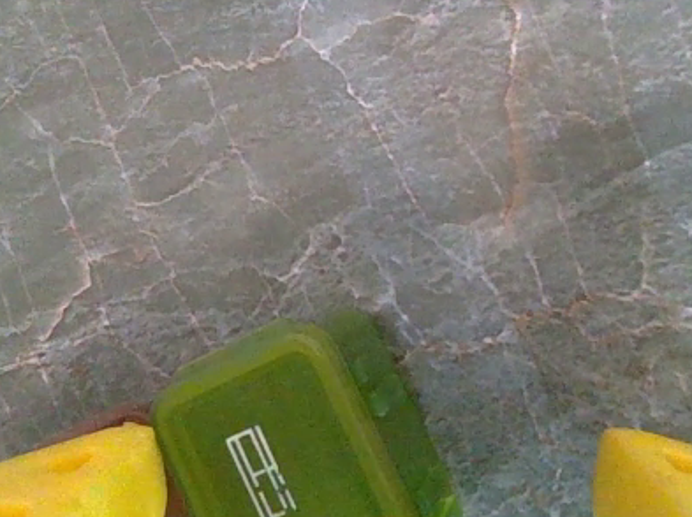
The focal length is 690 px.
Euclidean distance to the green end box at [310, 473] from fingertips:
12 millimeters
